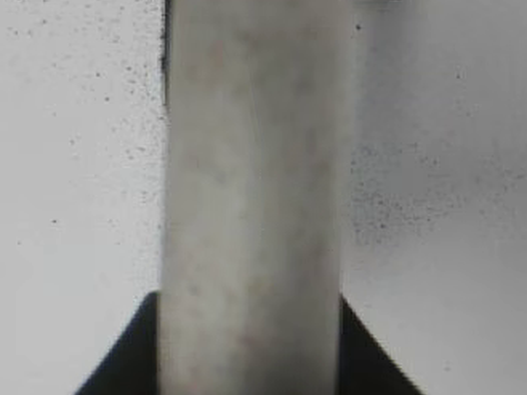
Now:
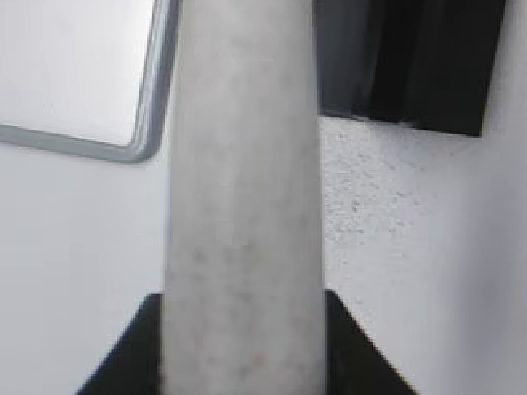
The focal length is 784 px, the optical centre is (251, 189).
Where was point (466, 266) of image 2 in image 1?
[384, 194]
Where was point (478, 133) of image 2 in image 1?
out of view
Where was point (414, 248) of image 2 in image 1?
hidden
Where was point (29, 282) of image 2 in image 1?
out of view
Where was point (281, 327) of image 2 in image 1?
moved
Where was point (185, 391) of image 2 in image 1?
moved
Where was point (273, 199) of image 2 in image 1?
moved
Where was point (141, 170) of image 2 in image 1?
out of view
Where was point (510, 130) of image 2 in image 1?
out of view
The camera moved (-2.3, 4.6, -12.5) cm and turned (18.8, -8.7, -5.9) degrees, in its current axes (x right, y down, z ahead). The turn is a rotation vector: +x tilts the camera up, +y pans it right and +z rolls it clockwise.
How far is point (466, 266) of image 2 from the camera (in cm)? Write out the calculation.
Match in image 1: (384, 194)
Lens distortion: small
Corrected for the turn = (384, 194) rotated by (-18.8, 8.7, 5.9) degrees = (509, 490)
Shift in y = 490 - 266 = 224 px
Pixels from centre = 490 - 189 = 301 px
Depth = (focal length * move down - pixels from centre * move ahead) / shift = (784 * 4.6 - 301 * (-12.5)) / 224 = (3606.4 - (-3762.5)) / 224 = 7368.9 / 224 = 32.9 cm
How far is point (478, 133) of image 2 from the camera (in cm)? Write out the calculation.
Match in image 1: out of view, so can't triangulate
Depth: about 32.0 cm
